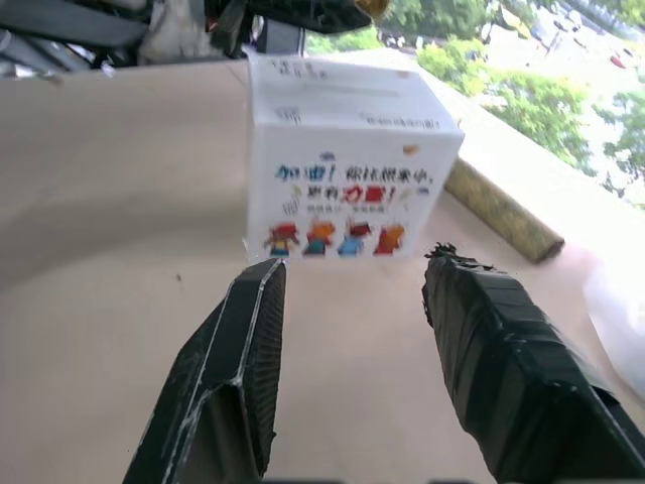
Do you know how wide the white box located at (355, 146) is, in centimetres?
In reality, the white box located at (355, 146) is 17.3 cm wide.
